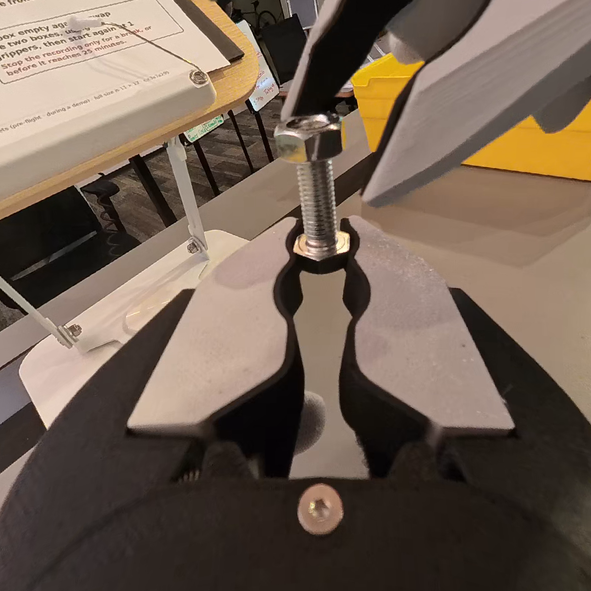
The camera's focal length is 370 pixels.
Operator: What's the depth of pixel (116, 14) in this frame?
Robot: Pixel (116, 14) sits 255 millimetres from the camera.
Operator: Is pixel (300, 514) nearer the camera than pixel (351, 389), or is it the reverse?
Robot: Of pixel (300, 514) and pixel (351, 389), the one in front from the camera's view is pixel (300, 514).
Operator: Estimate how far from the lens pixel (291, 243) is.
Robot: Relative to the camera, pixel (291, 243) sits at a depth of 112 millimetres.
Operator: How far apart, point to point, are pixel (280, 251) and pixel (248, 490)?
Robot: Pixel (280, 251) and pixel (248, 490) are 65 millimetres apart.
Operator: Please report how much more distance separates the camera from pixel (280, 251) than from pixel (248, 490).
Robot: The camera's distance to pixel (280, 251) is greater than its distance to pixel (248, 490) by 52 millimetres.
